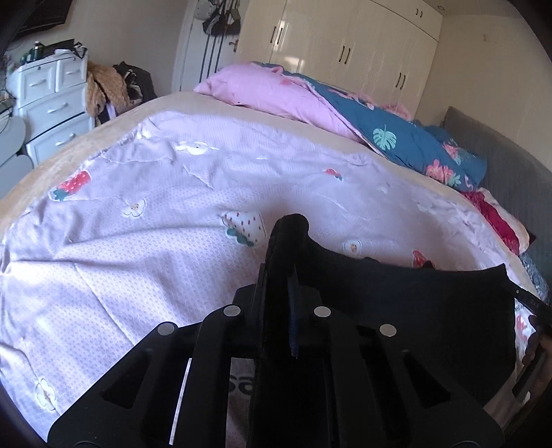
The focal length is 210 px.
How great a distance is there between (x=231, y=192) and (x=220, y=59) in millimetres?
3039

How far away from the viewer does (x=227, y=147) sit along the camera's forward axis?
0.41 meters

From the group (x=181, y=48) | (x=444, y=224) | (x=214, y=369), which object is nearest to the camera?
(x=214, y=369)

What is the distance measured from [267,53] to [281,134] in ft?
6.96

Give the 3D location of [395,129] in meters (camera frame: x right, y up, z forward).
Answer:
(0.546, 0.413, 0.792)

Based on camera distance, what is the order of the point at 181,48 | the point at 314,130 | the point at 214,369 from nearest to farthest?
1. the point at 214,369
2. the point at 314,130
3. the point at 181,48

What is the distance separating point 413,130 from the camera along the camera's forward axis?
0.79 m

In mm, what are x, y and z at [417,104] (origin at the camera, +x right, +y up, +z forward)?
(1915, 1548, 2074)

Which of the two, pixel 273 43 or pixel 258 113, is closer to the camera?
pixel 258 113

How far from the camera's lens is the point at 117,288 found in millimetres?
143

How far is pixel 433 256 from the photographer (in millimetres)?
324

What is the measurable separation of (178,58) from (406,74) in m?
3.12

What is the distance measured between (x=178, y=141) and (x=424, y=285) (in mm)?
470

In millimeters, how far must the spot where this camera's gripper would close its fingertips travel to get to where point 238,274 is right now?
82

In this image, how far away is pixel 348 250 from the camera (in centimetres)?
27.5

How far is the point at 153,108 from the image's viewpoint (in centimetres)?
61.4

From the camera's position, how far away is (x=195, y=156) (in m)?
0.36

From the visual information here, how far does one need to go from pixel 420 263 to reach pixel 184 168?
16.86 inches

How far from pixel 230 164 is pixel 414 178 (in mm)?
748

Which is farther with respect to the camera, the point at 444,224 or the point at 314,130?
the point at 314,130

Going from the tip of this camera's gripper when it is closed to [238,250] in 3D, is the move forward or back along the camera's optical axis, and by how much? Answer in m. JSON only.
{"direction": "forward", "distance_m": 0.084}

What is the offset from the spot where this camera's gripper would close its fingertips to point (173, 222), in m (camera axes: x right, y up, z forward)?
(-0.118, 0.032, 0.094)

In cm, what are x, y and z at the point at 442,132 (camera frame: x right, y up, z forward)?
(134.0, 70.6, 121.0)

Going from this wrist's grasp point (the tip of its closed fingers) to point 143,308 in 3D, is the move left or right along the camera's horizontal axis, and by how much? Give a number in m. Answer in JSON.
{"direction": "left", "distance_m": 0.112}

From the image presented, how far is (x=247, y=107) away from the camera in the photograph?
90.9cm

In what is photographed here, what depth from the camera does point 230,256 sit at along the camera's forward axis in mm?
210

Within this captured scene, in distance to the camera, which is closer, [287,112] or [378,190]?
[378,190]
